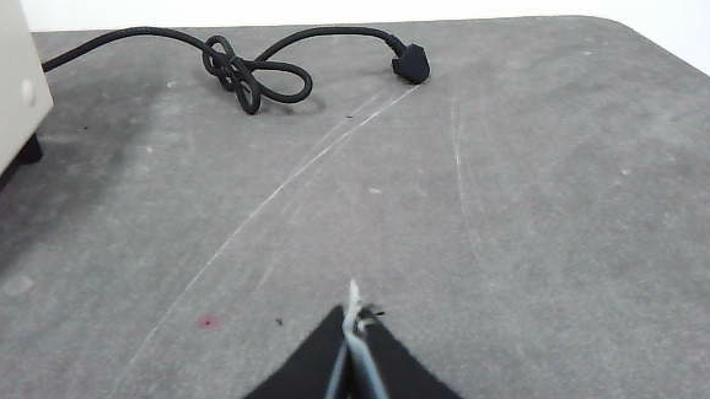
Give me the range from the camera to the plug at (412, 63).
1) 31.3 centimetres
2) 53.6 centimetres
2) 53.6 centimetres
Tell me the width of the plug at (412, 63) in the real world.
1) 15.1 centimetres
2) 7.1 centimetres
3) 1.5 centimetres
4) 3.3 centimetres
4) 3.3 centimetres
